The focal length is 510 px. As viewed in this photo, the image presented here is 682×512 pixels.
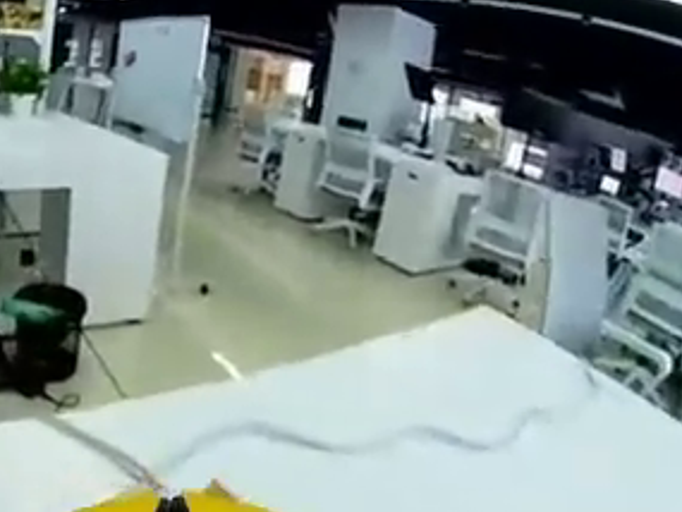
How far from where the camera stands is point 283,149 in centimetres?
432.9

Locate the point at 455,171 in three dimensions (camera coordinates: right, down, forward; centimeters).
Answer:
(93.5, -65.1, 390.0)

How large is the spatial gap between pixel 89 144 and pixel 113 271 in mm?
534

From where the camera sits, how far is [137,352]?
184.3 centimetres

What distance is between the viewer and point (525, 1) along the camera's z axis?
4.520 meters

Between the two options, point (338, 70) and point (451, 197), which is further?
point (338, 70)

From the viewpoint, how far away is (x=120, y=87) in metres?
2.539

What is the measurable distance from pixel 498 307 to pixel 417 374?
292.9cm

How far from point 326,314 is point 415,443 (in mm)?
2148

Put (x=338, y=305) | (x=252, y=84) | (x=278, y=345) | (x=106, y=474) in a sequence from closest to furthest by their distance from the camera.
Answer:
(x=106, y=474), (x=278, y=345), (x=338, y=305), (x=252, y=84)

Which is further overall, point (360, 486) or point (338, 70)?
point (338, 70)

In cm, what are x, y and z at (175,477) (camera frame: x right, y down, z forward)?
(-13.2, 19.3, 39.0)

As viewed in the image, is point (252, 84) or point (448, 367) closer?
point (448, 367)

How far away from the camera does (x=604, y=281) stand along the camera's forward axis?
4.634 ft

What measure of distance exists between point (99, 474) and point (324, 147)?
153.00 inches

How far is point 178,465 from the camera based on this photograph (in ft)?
1.329

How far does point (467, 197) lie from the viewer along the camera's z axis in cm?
378.7

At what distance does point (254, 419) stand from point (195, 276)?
2.304 meters

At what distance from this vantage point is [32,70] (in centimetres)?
240.3

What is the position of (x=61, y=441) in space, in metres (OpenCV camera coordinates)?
(-0.239, 0.170, 0.376)

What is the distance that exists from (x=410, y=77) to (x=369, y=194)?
141.2cm

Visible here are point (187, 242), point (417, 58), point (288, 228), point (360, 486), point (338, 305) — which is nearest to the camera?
point (360, 486)

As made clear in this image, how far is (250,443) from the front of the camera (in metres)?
0.465
